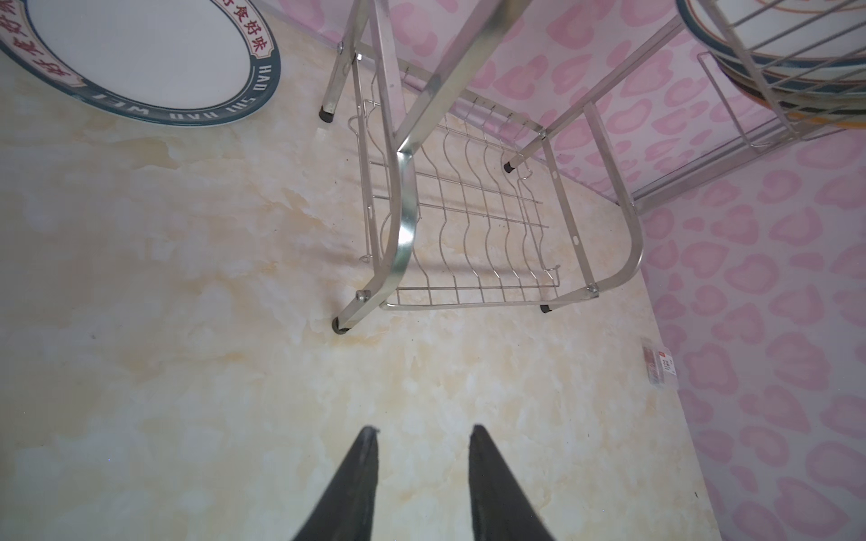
1. If you covered the right half of this photo with your hand, would most of the navy-rimmed lettered plate at pixel 176,62 still be visible?
Yes
2. In an unaltered print of this photo, which half, right or left, should you tell a friend to check for the part of the navy-rimmed lettered plate at pixel 176,62?
Left
